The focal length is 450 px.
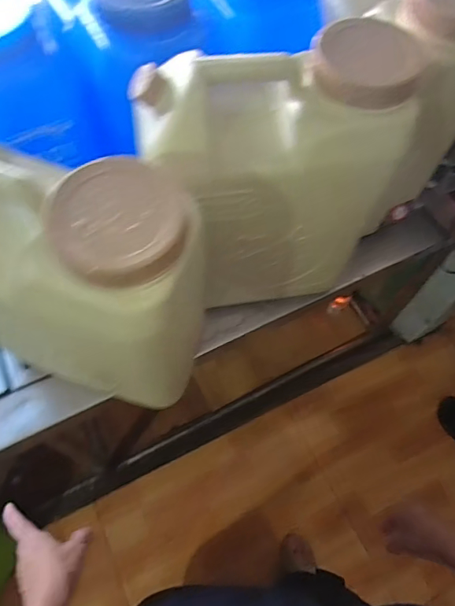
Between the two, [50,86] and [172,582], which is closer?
[50,86]

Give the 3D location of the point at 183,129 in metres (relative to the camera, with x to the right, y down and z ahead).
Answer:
(-0.047, -0.183, 0.474)

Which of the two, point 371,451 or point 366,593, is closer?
point 366,593

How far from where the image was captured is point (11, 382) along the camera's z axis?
74.6cm

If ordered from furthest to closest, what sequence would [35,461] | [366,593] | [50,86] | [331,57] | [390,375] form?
[390,375] > [35,461] > [366,593] > [50,86] > [331,57]

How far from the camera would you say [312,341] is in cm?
147.4

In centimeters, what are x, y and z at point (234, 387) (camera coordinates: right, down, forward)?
(2.3, 26.3, 139.7)

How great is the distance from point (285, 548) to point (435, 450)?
20.48 inches

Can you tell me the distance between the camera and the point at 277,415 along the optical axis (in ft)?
4.310

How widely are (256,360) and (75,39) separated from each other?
1025 mm

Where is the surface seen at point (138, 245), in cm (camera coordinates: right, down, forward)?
(-7.5, -4.9, 37.9)

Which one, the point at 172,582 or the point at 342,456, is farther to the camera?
the point at 342,456

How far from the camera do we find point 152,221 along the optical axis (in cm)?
38.6

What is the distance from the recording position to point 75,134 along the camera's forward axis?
1.990ft

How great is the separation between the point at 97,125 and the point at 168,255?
32.2 centimetres

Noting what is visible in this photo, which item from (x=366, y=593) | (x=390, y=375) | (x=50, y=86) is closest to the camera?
(x=50, y=86)

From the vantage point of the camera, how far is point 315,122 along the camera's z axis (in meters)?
0.512

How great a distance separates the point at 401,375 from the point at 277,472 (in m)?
0.478

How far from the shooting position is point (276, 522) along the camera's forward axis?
120.6 cm

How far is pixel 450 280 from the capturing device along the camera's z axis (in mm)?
1119

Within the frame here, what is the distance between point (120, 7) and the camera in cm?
53.5

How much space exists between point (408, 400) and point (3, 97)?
1269 millimetres

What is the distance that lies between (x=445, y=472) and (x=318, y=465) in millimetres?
368
